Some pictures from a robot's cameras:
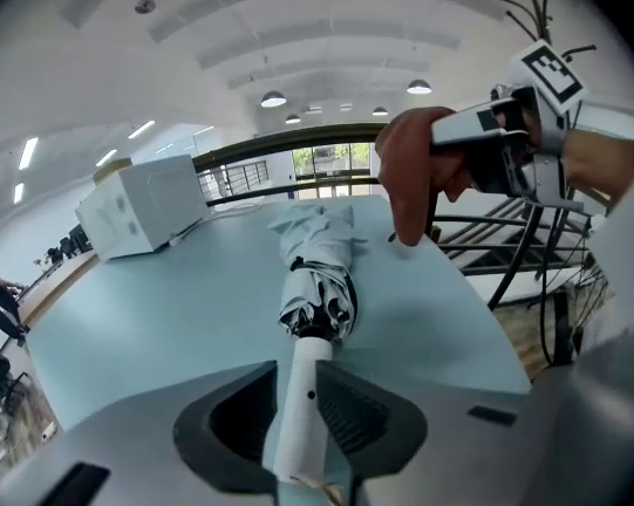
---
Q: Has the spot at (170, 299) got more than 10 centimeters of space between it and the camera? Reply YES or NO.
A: YES
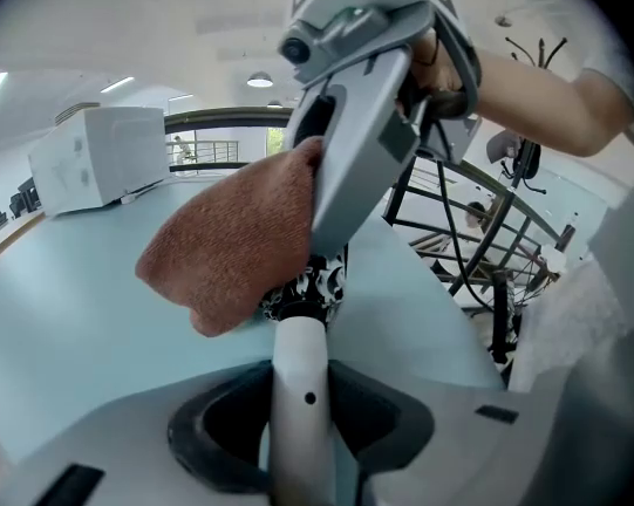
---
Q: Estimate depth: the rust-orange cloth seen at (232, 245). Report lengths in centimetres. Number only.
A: 7.4
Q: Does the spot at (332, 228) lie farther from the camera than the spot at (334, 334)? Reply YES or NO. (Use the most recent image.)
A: NO
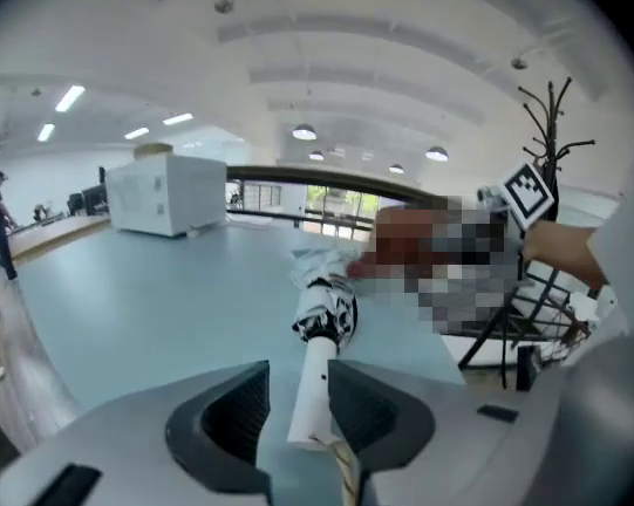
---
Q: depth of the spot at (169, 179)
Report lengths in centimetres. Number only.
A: 40.1
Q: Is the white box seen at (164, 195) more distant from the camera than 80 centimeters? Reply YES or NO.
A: NO
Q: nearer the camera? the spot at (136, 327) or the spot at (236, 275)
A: spot at (136, 327)
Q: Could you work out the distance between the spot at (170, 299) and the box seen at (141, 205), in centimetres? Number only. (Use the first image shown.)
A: 32.4
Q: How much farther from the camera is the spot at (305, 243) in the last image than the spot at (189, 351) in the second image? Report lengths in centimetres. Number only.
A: 51.8
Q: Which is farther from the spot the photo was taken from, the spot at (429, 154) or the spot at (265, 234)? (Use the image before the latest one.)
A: spot at (429, 154)
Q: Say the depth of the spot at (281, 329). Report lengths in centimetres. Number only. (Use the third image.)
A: 22.0
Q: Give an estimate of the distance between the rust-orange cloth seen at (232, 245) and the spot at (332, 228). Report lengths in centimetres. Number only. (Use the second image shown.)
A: 4.6
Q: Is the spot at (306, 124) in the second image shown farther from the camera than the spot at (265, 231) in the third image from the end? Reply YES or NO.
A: NO
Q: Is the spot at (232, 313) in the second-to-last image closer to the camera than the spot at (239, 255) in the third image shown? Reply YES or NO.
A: YES
